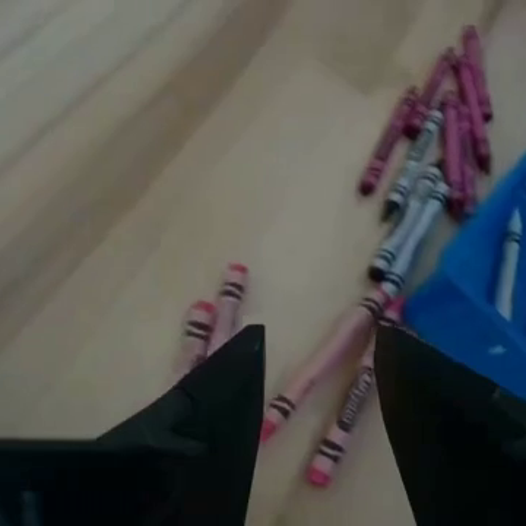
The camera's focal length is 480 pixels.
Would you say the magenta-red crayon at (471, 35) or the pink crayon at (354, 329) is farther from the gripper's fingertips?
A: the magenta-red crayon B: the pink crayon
A: the magenta-red crayon
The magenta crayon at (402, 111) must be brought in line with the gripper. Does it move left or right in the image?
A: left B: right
A: left
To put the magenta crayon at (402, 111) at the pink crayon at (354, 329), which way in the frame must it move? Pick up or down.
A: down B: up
A: down
